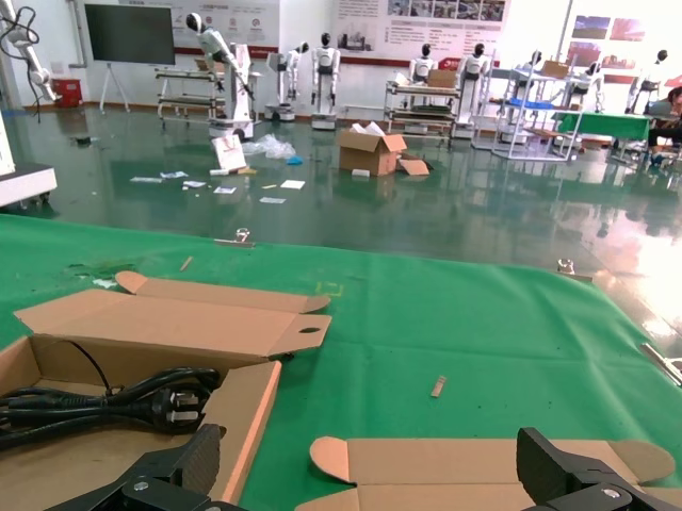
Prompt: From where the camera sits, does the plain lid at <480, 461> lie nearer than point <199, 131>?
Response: yep

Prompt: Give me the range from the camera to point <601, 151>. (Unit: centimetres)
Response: 577 cm

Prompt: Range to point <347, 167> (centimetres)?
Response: 427 cm

